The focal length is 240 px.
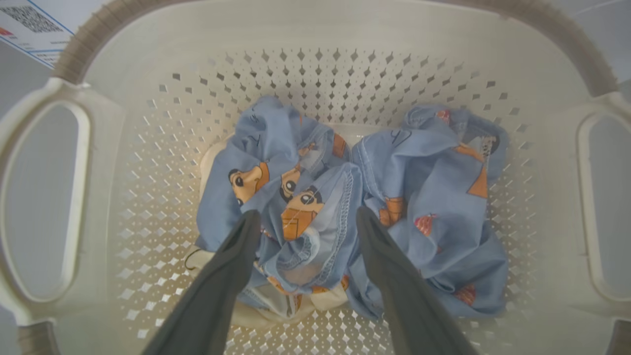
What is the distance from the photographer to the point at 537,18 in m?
0.117

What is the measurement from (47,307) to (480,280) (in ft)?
0.782

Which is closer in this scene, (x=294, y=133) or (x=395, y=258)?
(x=395, y=258)

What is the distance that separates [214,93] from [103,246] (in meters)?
0.129

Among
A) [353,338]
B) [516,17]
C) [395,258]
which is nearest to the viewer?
[395,258]

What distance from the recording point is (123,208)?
6.21 inches

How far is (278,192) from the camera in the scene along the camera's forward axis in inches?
6.32

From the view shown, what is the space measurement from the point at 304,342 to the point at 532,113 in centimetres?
21.8

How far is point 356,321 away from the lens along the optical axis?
19.8 centimetres

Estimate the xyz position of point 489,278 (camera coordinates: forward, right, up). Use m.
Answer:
(0.152, 0.113, -0.069)

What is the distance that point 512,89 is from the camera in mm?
143

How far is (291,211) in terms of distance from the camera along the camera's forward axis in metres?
0.153

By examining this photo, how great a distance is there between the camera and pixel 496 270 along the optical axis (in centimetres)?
15.0

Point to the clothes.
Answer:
[434,187]

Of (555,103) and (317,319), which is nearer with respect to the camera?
(555,103)

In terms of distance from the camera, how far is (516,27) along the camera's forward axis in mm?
123

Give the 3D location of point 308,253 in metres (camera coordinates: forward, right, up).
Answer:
(0.150, -0.003, -0.051)

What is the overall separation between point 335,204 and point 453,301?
0.334ft
